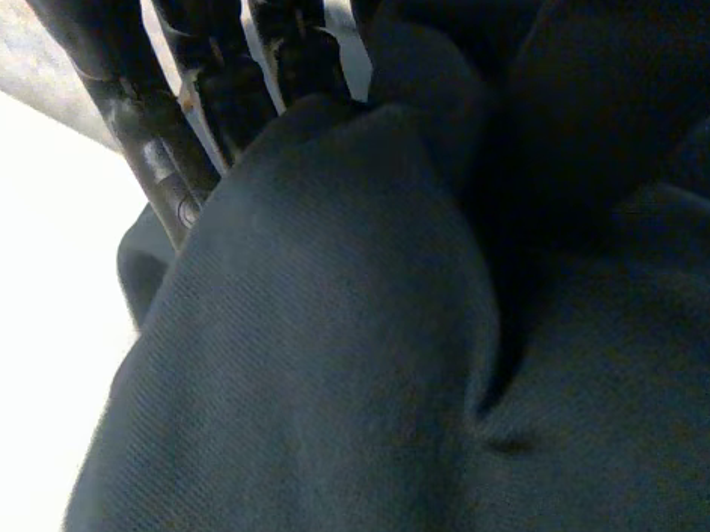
Query: Which of the surface at (88, 115) and the surface at (3, 356) is the camera farther from?
Result: surface at (88, 115)
Query: From where this photo was taken, how far away is the surface at (27, 306)? Answer in mm. Digits only.
Result: 397
Query: what depth is the surface at (21, 398) at
Answer in mm. Digits only.
Result: 380
Query: How far is the surface at (86, 149) from where the picture was taken? Answer in mm. Digits only.
Result: 451
